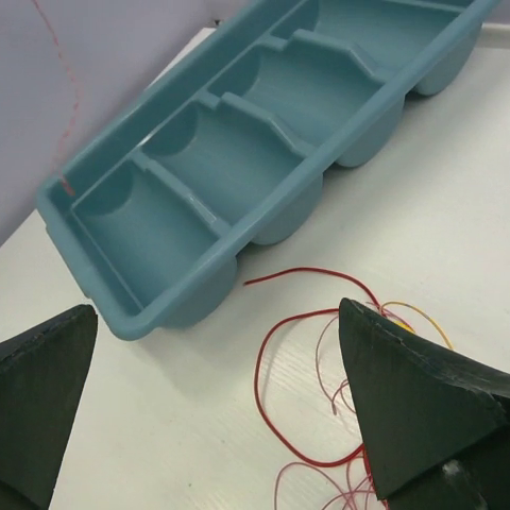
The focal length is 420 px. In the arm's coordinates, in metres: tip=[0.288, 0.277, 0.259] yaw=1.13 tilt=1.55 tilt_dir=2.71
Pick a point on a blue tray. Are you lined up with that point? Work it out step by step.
Blue tray: pixel (210, 169)
Going straight down, the gripper lands at: (346, 459)
Offset right in the picture ≈ -0.106 m
Offset up in the picture ≈ 0.352 m
Picture right, in the arm's axes = (cos(yaw), sin(yaw)) = (cos(1.13), sin(1.13)) = (0.427, 0.904)
Picture up, in the arm's axes = (-sin(yaw), cos(yaw)) = (-0.904, 0.427)
Move = offset right * picture right + offset up * picture up = -0.106 * (0.427, 0.904) + 0.352 * (-0.904, 0.427) = (-0.363, 0.054) m
New position = tip + move = (0.288, 0.277) + (-0.363, 0.054) = (-0.075, 0.331) m
Length of the move = sqrt((-0.363)^2 + 0.054^2) = 0.367 m
Lined up (within 0.02 m)? 0.367 >= 0.02, so no
